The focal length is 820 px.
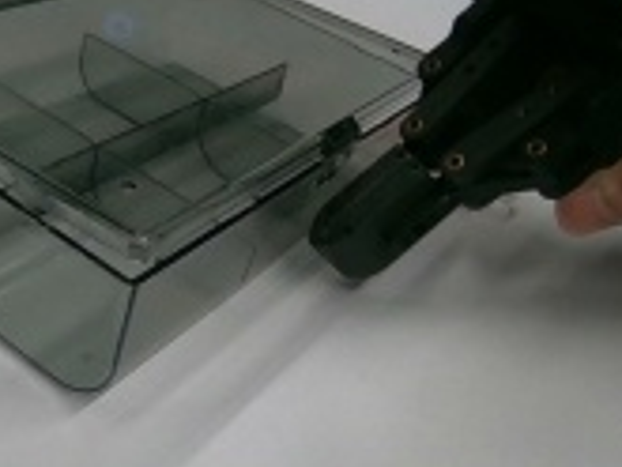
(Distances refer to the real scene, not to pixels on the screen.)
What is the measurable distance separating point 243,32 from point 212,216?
159 mm

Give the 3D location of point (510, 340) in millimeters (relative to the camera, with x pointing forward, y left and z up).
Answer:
(284, -64, -35)

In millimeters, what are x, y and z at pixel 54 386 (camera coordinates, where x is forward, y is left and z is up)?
(202, 66, -39)

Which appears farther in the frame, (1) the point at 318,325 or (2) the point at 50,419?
(1) the point at 318,325

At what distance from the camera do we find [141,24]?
0.321 meters

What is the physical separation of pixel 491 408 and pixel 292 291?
0.069 m

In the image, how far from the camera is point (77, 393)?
20.3 cm

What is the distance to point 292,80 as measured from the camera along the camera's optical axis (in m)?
0.317

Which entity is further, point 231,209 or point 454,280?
point 454,280

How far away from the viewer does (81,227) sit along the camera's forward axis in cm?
18.1

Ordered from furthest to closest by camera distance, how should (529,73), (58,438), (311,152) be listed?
(529,73), (311,152), (58,438)

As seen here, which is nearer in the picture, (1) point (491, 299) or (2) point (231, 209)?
(2) point (231, 209)

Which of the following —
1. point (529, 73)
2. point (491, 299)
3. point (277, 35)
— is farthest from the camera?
point (277, 35)

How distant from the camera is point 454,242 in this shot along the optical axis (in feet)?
1.057

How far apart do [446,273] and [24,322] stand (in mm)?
156

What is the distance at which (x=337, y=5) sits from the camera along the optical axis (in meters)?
0.507

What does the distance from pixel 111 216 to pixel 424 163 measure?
0.356ft

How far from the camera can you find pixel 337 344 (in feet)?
0.826

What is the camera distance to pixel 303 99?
309 millimetres

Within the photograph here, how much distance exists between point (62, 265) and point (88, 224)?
0.053 ft

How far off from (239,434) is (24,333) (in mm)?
62

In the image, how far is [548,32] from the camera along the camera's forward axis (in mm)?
257

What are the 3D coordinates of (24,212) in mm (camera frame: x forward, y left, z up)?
(189, 69, 5)
